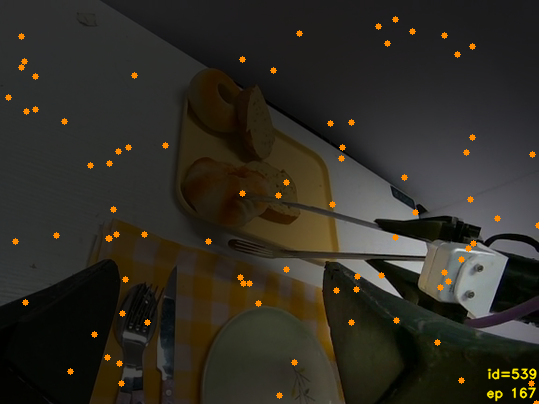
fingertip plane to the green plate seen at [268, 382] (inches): 1.9
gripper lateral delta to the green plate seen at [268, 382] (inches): right by 1.8
